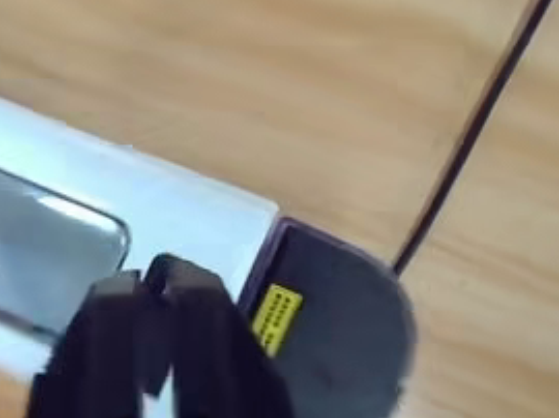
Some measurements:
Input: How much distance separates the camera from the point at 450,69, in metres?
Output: It's about 0.432m away.
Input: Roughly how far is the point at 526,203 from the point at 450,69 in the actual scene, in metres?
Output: It comes to 0.097m.
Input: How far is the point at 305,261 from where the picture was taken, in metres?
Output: 0.251m from the camera.
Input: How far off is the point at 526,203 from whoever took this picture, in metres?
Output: Roughly 0.426m from the viewpoint.
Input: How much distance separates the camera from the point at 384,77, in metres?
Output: About 0.431m from the camera.
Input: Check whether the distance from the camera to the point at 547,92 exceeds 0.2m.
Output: Yes.
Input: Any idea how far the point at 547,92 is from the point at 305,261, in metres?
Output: My estimate is 0.251m.
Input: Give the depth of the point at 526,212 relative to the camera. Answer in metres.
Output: I'd estimate 0.426m.
